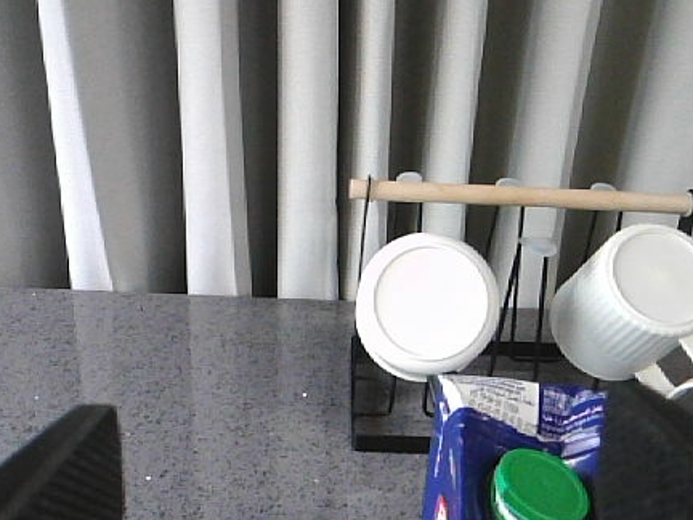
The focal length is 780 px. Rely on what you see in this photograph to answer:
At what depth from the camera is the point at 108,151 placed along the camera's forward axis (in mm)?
673

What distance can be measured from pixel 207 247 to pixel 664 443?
64.3 centimetres

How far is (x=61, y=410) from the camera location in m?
0.583

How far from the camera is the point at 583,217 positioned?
707 millimetres

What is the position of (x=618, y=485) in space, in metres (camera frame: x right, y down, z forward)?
(0.035, 0.029, 0.102)

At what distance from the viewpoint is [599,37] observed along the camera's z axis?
631mm

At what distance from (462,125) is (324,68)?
0.120 m

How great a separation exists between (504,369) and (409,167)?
0.191 metres

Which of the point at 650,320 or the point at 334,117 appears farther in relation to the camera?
the point at 334,117

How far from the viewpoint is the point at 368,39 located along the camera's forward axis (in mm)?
602

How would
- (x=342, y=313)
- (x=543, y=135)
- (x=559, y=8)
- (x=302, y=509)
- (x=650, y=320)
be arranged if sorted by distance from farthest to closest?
(x=342, y=313) → (x=543, y=135) → (x=559, y=8) → (x=302, y=509) → (x=650, y=320)

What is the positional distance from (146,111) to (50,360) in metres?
0.219

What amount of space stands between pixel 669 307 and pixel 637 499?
15.80 inches

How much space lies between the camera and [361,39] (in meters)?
0.605

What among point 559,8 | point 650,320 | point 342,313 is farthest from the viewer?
point 342,313

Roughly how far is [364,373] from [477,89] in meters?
0.245

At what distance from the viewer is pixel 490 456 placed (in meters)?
0.264

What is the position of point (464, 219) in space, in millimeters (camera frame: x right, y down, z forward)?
(102, -35, 676)

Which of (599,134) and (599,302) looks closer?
(599,302)

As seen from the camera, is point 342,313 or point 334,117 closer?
point 334,117

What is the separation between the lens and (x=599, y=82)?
65.1cm

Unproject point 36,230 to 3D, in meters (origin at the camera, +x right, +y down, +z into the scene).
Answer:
(-0.285, -0.028, 0.739)

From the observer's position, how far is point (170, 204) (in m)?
0.725
